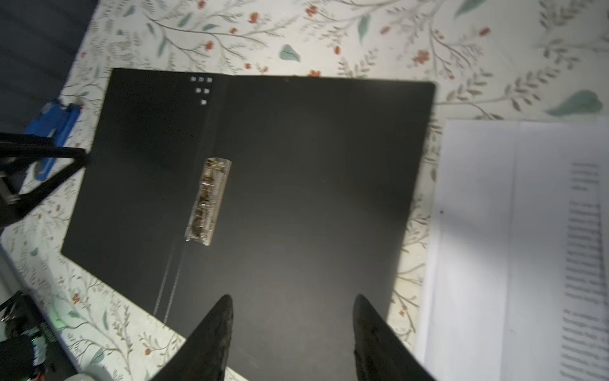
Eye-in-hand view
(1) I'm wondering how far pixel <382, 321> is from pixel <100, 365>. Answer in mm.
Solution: Around 413 mm.
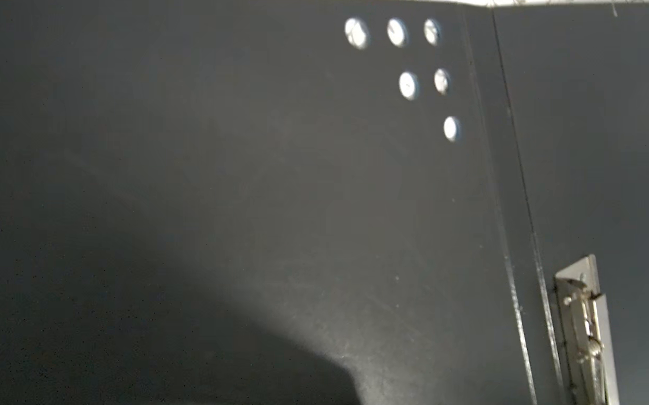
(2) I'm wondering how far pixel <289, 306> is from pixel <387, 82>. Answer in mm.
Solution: Around 67 mm.
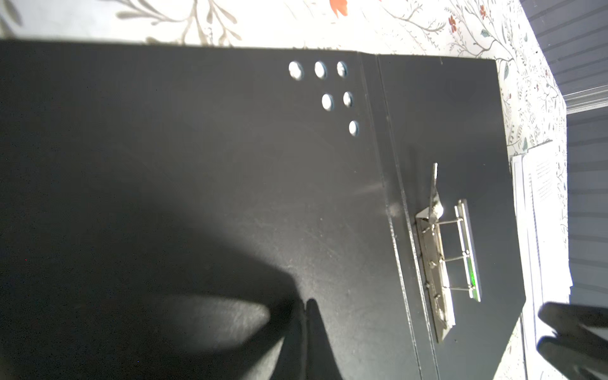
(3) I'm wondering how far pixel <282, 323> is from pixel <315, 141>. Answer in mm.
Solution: Around 79 mm.
